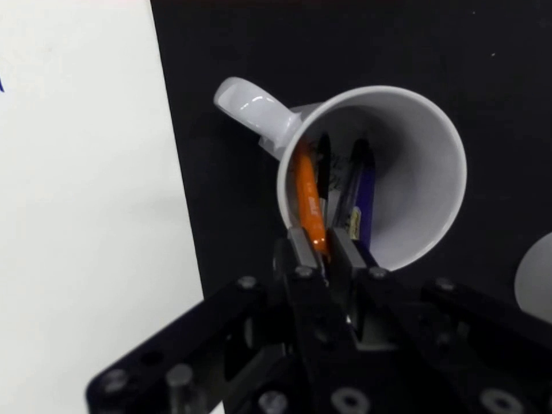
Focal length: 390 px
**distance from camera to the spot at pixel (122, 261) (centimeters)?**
27.6 centimeters.

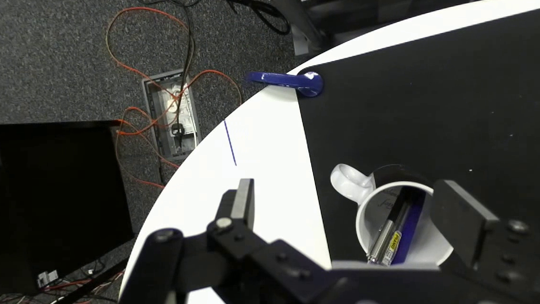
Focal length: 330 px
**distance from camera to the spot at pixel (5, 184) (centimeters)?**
101.1 centimeters.

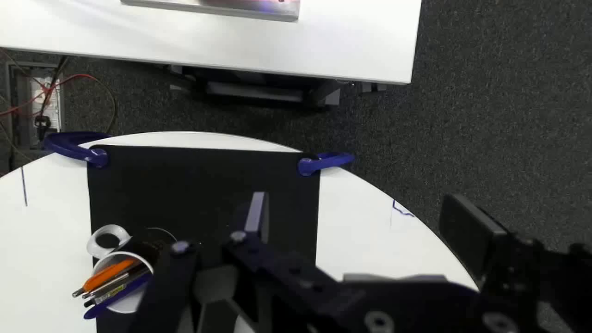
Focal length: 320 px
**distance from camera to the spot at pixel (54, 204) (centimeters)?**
51.5 centimeters.

